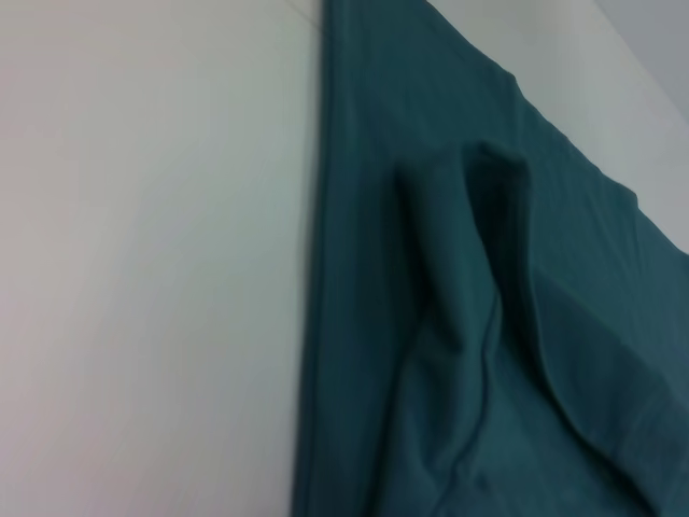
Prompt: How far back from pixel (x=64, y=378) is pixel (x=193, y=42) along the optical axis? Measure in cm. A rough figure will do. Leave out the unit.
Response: 9

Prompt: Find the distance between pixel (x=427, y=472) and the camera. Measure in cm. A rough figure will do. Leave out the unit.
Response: 24

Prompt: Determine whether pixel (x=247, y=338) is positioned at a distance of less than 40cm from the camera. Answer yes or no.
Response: Yes.

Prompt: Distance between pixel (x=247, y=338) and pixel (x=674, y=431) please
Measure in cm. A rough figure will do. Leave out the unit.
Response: 22

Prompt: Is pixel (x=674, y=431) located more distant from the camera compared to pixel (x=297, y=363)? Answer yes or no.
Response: Yes.

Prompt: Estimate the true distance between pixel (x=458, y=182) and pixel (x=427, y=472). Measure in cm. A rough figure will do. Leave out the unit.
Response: 12

